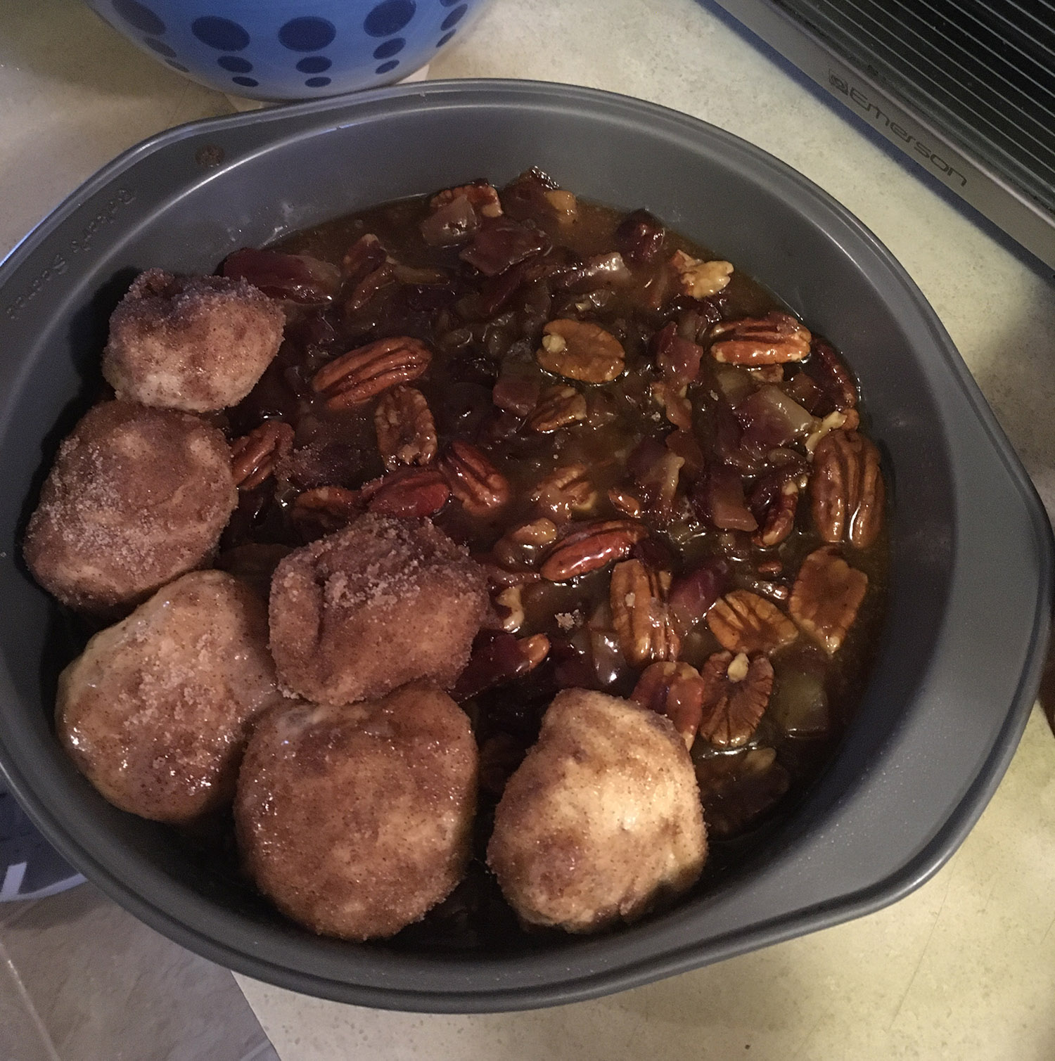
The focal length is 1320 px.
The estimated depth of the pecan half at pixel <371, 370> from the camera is three hundred forty-four millimetres.
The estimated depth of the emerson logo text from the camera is three hundred sixty-eight millimetres.
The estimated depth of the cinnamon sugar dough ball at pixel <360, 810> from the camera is two hundred ninety-three millimetres.
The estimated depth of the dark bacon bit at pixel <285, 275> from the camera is three hundred fifty millimetres.
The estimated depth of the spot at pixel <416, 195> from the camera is three hundred sixty-six millimetres.
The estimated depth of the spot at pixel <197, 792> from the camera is three hundred five millimetres.
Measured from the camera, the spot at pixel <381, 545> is three hundred nine millimetres away.
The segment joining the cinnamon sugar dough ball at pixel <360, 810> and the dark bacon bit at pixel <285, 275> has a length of one hundred forty-five millimetres.
